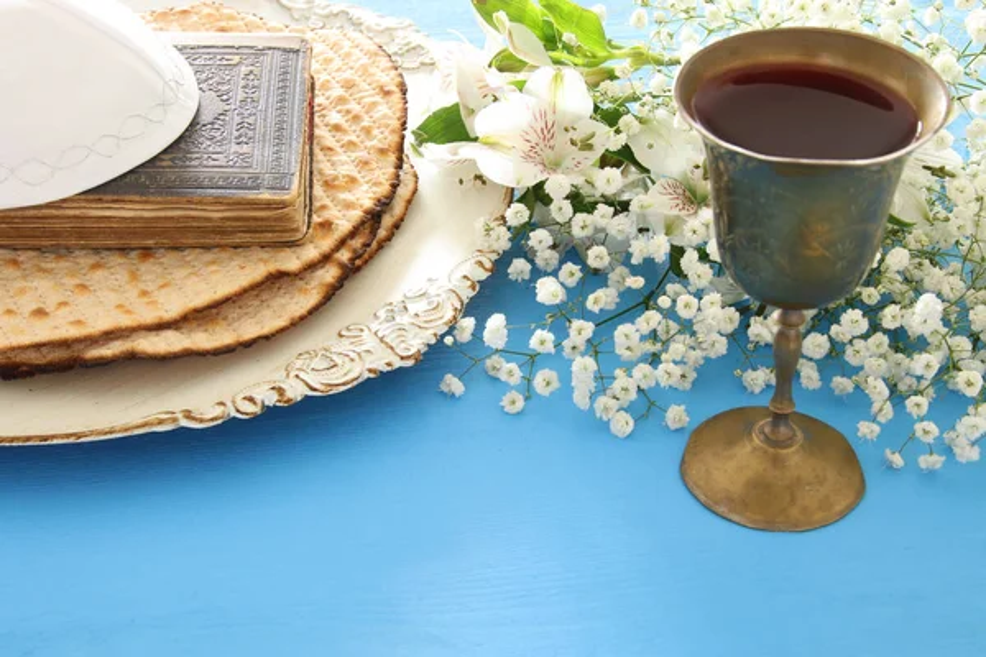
### Along its longest axis, how long is the goblet base in m? Tell me briefly.
I make the goblet base about 0.061 m.

### What's the depth to the brass cup in m? Tell me briefly.
Roughly 0.566 m.

### For a two-finger grasp, how wide is the embossed silver book cover in m? Tell me briefly.
Looks like 0.074 m.

### Length of the brass cup (longest side) in m? Tell me briefly.
It comes to about 0.149 m.

### Say the depth of the goblet stem. I need it in m. Tell me briefly.
Looks like 0.610 m.

### For the red wine and the white lily flower at (538, 130), whose distance to the camera is larger? Tell me briefly.
The white lily flower is more distant.

